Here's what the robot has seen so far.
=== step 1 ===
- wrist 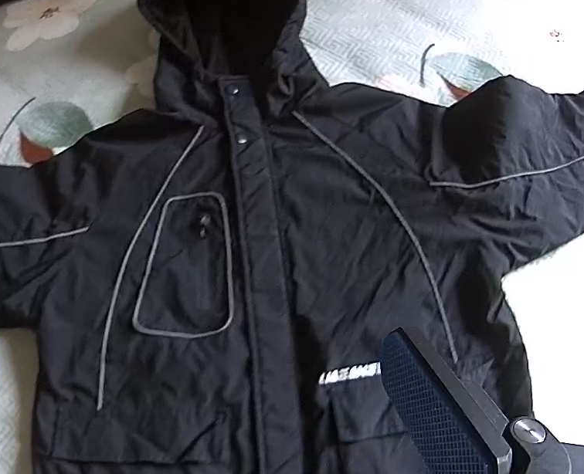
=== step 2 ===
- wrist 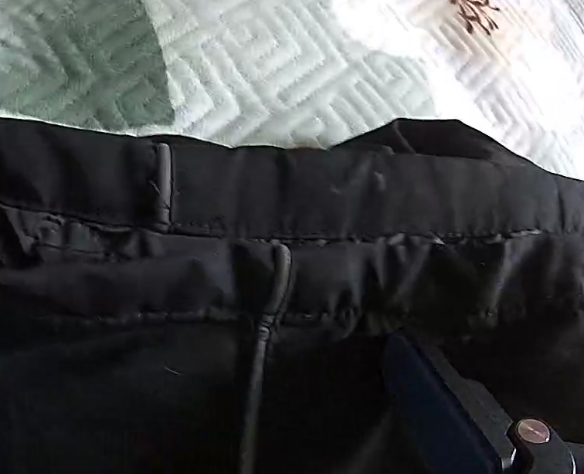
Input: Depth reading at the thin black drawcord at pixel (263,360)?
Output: 5.0 in
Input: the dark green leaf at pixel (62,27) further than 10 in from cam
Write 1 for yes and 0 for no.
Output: 0
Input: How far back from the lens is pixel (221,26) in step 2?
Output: 6.7 in
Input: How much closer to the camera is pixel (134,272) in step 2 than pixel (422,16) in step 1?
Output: 22.8 in
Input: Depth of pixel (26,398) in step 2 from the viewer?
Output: 4.1 in
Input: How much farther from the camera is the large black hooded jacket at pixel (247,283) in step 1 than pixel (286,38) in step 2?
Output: 12.5 in
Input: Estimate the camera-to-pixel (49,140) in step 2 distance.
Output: 4.0 in
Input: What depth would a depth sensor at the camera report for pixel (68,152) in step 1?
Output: 21.9 in
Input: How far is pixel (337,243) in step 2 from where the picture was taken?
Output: 5.0 in
